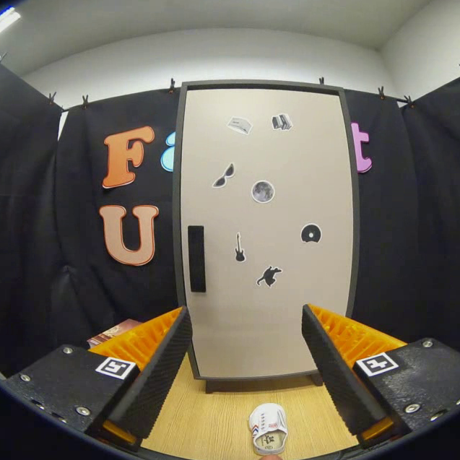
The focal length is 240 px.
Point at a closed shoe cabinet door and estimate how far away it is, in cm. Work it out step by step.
Pixel: (265, 231)
Opposite edges: (180, 231), (357, 231)
Apparent size = 357 − 180 = 177 px
Real size ≈ 35.1 cm
Distance = focal length × real size / apparent size = 240 × 35.1 / 177 = 47.6 cm
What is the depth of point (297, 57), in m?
1.310
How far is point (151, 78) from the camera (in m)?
1.207
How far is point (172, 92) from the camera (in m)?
0.999
